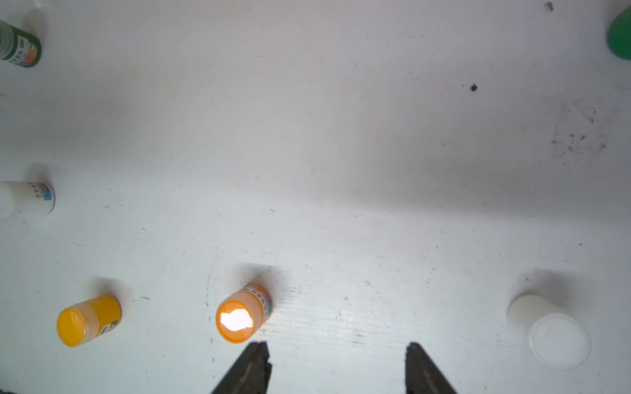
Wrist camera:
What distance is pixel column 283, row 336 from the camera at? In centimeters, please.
Its depth is about 23.9cm.

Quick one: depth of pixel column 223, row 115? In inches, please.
Approximately 10.0in.

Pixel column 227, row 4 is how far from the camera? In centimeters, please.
Depth: 25.3cm.

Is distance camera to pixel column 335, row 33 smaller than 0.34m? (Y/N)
Y

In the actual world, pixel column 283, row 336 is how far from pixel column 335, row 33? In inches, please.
roughly 9.5in

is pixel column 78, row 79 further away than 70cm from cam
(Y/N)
N

